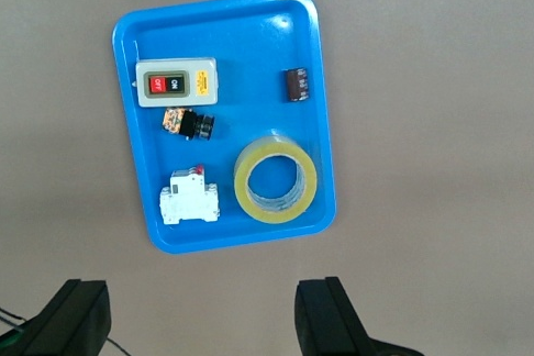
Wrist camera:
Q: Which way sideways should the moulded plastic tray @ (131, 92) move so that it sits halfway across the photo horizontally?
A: Right
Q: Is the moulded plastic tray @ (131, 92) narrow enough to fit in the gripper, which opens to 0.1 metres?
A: No
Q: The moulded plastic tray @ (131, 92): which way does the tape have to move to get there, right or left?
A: Left
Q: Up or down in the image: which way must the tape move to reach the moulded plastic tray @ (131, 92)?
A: Up
